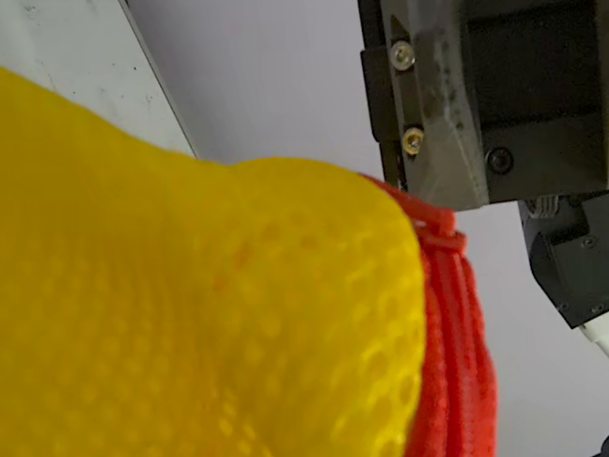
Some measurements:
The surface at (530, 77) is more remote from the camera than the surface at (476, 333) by 9 centimetres.
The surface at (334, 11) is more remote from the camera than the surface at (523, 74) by 59 centimetres.
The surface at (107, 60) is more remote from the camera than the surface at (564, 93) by 55 centimetres.
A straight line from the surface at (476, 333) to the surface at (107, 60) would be 71 centimetres long.
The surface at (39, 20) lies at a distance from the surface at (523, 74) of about 60 centimetres.
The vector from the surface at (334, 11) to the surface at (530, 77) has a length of 62 centimetres.
